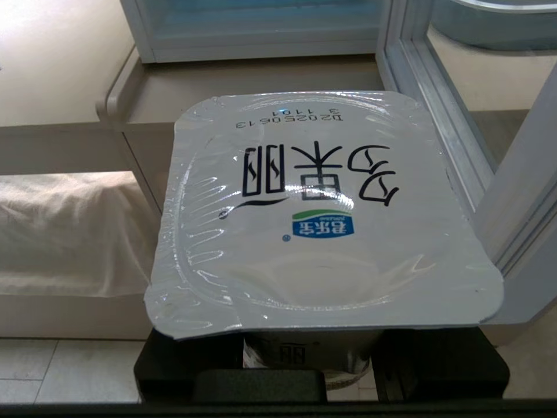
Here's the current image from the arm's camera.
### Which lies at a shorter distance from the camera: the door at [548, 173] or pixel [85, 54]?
the door at [548, 173]

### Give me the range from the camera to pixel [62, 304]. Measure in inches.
38.6 in

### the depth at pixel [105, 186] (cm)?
80.0 cm

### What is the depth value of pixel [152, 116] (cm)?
49.6 cm

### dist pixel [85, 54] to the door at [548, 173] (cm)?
66.2 cm

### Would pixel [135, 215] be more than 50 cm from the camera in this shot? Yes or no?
yes

